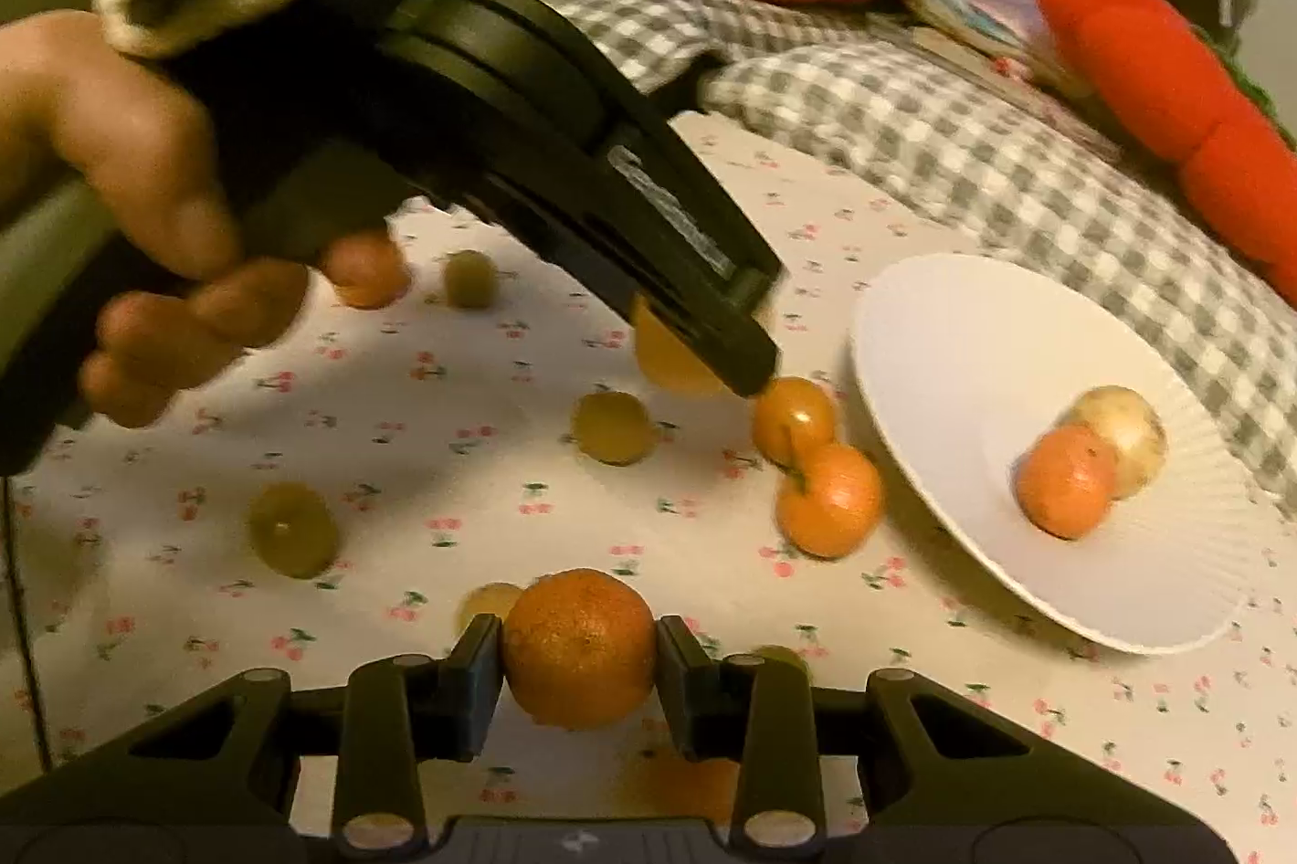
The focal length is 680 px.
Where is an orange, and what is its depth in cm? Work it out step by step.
Location: (579, 647)
Endpoints: (575, 569), (583, 730)
Size in the image = √((583 − 575)² + (730 − 569)²) = 161 px
Real size ≈ 3.2 cm
Depth = focal length × real size ÷ size in the image = 680 × 3.2 ÷ 161 = 13.5 cm
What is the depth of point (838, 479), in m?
0.21
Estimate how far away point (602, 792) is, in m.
0.17
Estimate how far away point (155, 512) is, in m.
0.22
